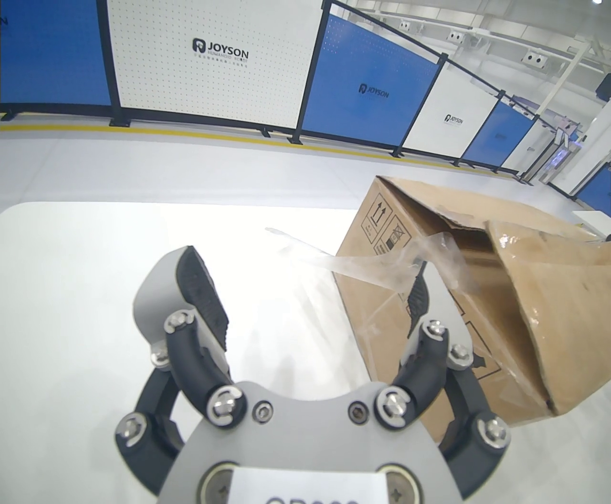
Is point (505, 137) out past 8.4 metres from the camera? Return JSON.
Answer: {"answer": false}
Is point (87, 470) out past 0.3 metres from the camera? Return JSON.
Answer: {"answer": false}
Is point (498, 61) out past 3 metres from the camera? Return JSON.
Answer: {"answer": true}
